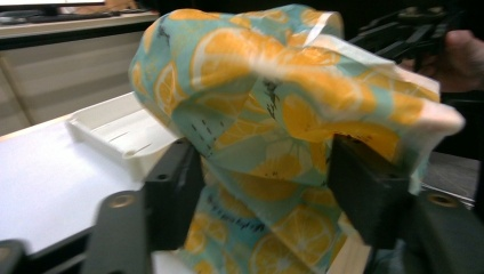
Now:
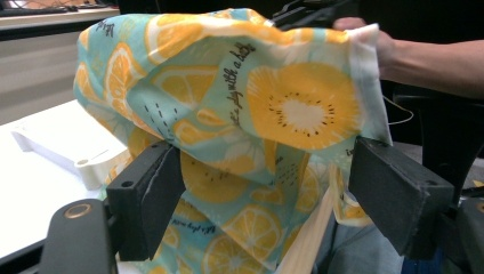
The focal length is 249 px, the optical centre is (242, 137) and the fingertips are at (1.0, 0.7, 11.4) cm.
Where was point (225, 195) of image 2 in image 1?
[276, 194]
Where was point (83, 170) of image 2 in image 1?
[130, 162]
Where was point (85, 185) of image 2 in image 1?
[130, 177]
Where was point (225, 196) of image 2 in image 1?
[276, 195]
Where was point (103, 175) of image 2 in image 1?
[147, 167]
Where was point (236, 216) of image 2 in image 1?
[287, 216]
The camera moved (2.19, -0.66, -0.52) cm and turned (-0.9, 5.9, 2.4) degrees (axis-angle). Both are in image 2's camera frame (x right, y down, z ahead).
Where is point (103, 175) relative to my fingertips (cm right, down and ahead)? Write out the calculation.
Match in image 1: (147, 167)
Lens distortion: small, but the parallax is too slight for a reliable depth
Depth ≈ 29.1 cm
Right of the camera ≈ -16.4 cm
Down from the camera ≈ 4.5 cm
From the fingertips = (right, down, depth) - fingertips = (-16.4, 4.5, 29.1) - (1.0, 0.7, 11.4) = (-17.4, 3.8, 17.7) cm
Between the fingers? no
